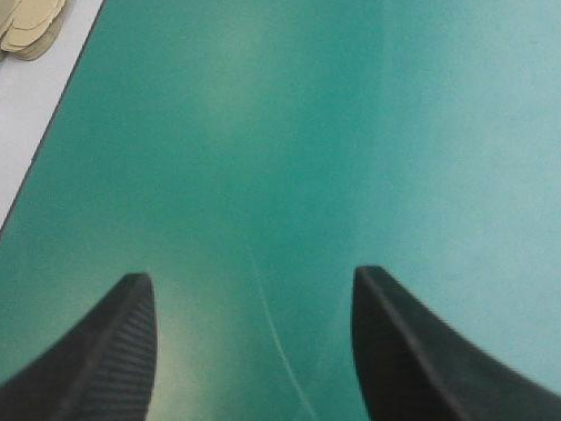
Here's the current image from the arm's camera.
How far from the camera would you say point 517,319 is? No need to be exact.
About 27 cm.
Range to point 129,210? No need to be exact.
Looks like 31 cm.
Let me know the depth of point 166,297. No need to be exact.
Estimated at 30 cm.
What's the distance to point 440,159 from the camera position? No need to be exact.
About 30 cm from the camera.
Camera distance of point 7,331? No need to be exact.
Around 30 cm.
